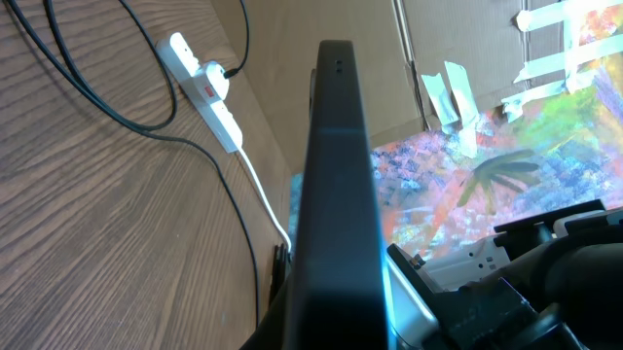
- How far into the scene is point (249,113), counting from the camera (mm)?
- 784 mm
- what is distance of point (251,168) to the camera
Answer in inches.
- 24.2 in
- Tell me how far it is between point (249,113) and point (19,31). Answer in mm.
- 544 mm
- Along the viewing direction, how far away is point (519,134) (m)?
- 0.999 m
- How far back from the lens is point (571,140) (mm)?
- 1018 mm
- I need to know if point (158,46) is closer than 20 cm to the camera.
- no
